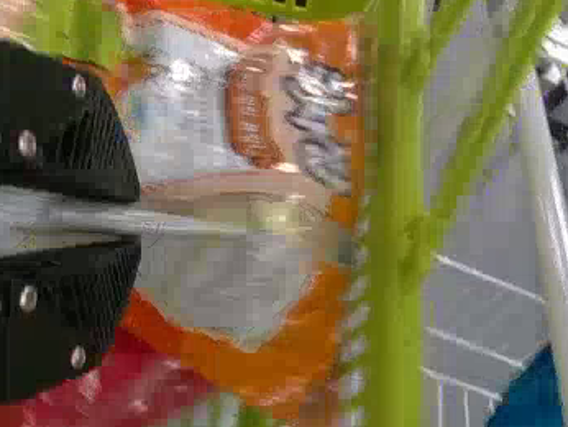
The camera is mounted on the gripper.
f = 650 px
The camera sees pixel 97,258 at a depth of 15.1 centimeters.
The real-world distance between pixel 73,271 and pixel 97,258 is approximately 0.8 centimeters.
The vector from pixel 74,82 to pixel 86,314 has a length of 5.0 centimeters.
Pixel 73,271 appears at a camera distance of 14.4 centimeters.
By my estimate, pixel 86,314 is 14.8 centimeters from the camera.
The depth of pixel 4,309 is 12.6 centimeters.
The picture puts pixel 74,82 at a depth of 14.3 centimeters.
